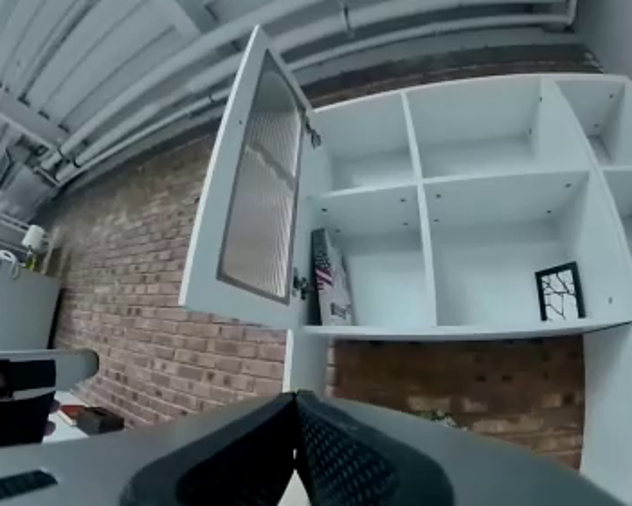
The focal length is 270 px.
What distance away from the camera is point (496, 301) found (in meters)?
0.635

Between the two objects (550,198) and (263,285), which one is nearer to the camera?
(263,285)

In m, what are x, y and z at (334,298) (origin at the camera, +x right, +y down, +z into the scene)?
(0.042, 0.103, 0.616)

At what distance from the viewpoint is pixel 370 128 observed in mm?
797

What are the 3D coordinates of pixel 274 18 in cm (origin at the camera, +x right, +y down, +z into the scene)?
(-17.0, -103.4, 97.4)

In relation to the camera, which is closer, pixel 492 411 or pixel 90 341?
pixel 492 411

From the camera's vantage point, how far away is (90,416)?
76.0cm

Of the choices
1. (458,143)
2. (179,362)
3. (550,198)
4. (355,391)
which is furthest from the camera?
(179,362)

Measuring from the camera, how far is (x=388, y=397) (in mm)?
697

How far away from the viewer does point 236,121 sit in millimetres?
424

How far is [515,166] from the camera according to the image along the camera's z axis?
727 mm

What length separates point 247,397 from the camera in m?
0.831

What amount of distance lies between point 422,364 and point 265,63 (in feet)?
2.790

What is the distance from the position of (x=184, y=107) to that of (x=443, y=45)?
4.785ft

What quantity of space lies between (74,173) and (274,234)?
2558 millimetres

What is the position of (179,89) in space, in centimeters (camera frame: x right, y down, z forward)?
(-76.9, -94.0, 130.6)

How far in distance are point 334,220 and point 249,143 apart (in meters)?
0.347

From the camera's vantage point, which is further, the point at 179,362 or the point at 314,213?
the point at 179,362

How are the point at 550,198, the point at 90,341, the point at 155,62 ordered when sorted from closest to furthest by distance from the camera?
1. the point at 550,198
2. the point at 90,341
3. the point at 155,62

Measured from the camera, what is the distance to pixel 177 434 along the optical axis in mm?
70

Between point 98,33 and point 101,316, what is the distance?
72.12 inches

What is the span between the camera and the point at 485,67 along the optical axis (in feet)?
3.221

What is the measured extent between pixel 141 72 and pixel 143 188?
2.893 ft
